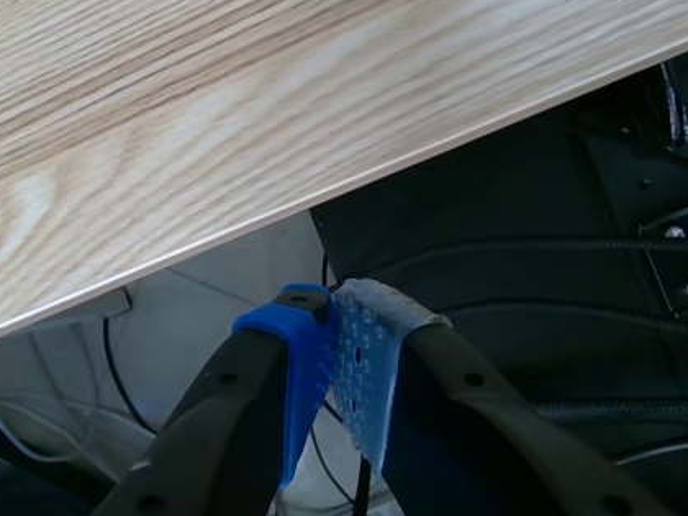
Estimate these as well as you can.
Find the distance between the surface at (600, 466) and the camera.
0.073 m
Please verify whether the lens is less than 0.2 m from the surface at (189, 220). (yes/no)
yes
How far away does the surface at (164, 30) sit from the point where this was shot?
0.162 m
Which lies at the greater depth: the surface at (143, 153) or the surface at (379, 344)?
the surface at (143, 153)
